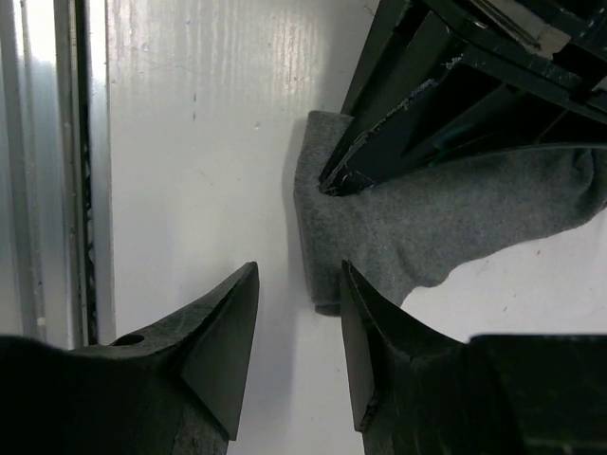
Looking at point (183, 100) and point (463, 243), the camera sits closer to point (183, 100).
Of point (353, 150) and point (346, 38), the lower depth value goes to point (353, 150).
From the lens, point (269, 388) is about 19.5 cm away.
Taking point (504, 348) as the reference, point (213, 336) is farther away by 5.4 cm.
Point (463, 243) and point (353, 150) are 9.6 cm apart.
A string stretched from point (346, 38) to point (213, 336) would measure 14.5 cm.
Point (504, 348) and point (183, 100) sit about 15.7 cm from each other.
